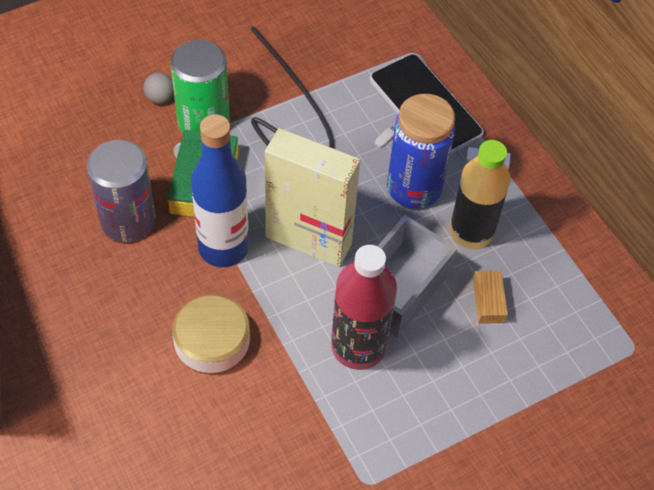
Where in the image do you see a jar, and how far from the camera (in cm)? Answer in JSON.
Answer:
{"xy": [420, 150], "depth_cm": 131.6}

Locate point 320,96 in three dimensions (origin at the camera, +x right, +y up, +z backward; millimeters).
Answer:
(-8, 192, -1510)

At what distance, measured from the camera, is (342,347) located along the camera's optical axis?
1.27m

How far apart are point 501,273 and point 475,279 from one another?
1.22 inches

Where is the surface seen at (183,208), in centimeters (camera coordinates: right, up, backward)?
(-17.1, 4.3, -139.0)

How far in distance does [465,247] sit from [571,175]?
1.16 m

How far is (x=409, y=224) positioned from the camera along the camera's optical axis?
1.35 m

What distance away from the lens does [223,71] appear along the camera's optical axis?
137.6 cm

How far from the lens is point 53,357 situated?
1.30 meters

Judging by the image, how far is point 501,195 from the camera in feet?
4.29

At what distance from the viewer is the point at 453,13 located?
2.72 metres

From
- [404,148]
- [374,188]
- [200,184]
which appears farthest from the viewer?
[374,188]

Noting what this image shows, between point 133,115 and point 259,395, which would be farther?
point 133,115

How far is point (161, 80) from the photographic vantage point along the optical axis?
1464mm

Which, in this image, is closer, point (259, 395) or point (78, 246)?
point (259, 395)

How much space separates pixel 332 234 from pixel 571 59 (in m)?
1.50

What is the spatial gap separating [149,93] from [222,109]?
10.7cm

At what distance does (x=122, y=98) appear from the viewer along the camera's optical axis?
1496 millimetres
